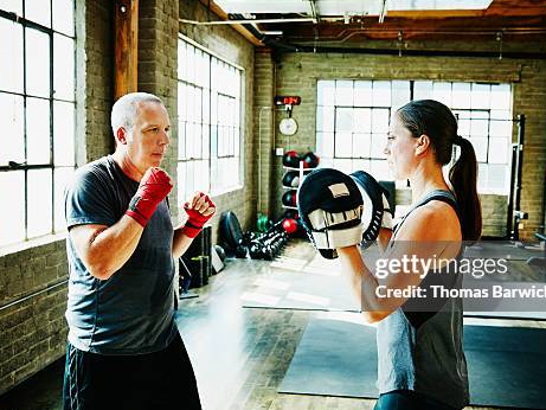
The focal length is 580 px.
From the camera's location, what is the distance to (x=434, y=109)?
61.0 inches

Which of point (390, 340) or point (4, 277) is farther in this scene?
point (4, 277)

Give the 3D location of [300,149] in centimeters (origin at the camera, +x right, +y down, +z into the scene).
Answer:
(50, -101, 1066)

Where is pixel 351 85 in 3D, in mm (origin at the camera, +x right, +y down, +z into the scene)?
(1430, -2177, 10597)

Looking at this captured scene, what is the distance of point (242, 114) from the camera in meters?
9.76

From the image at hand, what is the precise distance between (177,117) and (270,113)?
4.74m

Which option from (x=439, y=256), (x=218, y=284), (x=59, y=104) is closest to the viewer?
(x=439, y=256)

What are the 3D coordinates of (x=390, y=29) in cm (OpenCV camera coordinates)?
(200, -300, 986)

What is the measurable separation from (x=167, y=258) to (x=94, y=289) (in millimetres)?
286

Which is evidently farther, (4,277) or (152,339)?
(4,277)

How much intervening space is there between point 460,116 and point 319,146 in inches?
102

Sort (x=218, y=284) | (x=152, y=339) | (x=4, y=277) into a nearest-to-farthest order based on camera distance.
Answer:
(x=152, y=339), (x=4, y=277), (x=218, y=284)

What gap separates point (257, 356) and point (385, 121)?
7.07m

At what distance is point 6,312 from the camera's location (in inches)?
144

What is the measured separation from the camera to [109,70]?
4.99 meters

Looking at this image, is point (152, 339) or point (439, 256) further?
point (152, 339)

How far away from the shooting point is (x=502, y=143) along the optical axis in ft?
33.7

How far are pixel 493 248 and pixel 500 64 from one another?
3.24 meters

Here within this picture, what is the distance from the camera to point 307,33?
10.3 metres

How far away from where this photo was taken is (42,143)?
4.21 m

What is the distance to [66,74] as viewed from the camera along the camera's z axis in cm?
450

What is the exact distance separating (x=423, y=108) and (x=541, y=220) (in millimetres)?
9677

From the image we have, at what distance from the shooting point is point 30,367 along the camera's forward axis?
3.95m
